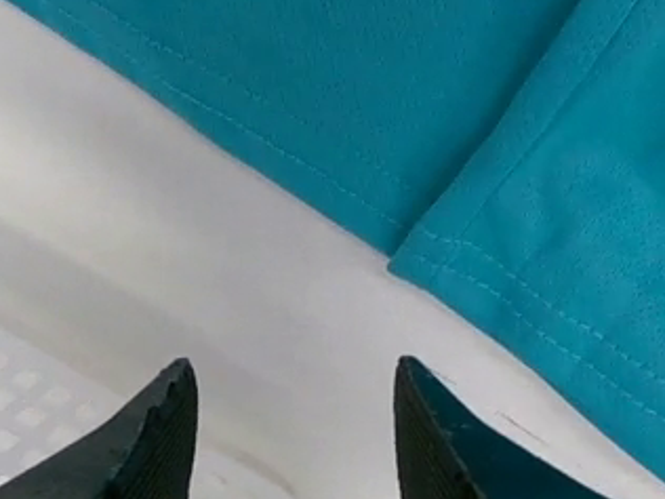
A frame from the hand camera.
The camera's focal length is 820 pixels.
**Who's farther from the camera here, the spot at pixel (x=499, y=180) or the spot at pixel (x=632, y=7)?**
the spot at pixel (x=499, y=180)

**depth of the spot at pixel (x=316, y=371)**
~22.4 centimeters

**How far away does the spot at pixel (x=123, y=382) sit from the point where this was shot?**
~24.9 centimeters

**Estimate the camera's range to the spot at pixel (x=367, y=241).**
~19.6 centimeters

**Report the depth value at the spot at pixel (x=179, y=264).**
~22.0 centimeters

